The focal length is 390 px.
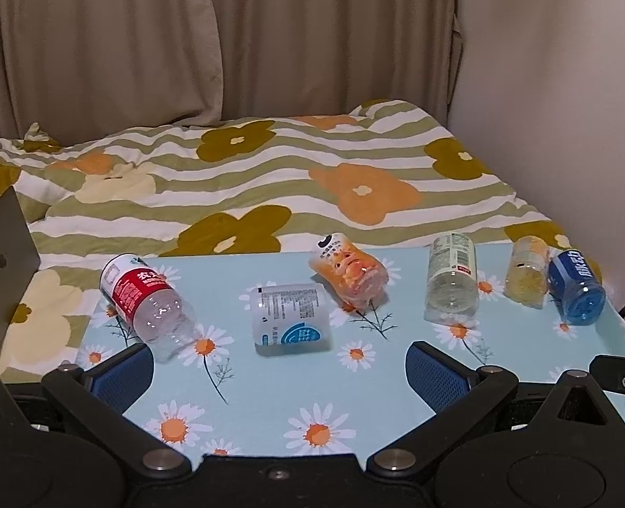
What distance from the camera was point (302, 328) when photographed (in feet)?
1.24

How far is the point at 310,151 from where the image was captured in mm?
1116

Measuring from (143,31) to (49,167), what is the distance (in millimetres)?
592

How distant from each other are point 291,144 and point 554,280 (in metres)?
0.84

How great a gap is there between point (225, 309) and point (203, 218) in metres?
0.52

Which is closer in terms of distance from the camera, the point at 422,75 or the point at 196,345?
the point at 196,345

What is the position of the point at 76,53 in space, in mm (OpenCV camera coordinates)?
(-879, -773, 1152)

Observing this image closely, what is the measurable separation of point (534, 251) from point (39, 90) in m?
1.72

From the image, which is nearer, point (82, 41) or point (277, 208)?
point (277, 208)

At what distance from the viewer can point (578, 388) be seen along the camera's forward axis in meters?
0.08

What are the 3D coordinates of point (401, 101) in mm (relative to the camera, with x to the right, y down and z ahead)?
(355, -587, 1423)

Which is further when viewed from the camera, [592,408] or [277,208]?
[277,208]

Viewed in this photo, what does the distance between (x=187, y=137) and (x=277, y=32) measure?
53.3 cm

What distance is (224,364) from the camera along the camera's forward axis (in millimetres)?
382

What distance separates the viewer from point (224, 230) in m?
0.86

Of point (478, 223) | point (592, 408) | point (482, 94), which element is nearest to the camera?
point (592, 408)

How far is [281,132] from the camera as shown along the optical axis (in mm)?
1195

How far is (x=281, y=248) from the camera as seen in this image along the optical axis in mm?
781

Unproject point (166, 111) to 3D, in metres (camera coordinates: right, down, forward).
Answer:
(-0.540, -0.540, 1.339)

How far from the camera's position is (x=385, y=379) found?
14.81 inches

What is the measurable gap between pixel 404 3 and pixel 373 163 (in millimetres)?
770

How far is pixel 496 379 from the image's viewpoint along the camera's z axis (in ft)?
0.30

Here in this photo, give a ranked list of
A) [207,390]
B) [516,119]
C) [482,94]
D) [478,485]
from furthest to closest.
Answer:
[482,94] > [516,119] > [207,390] > [478,485]
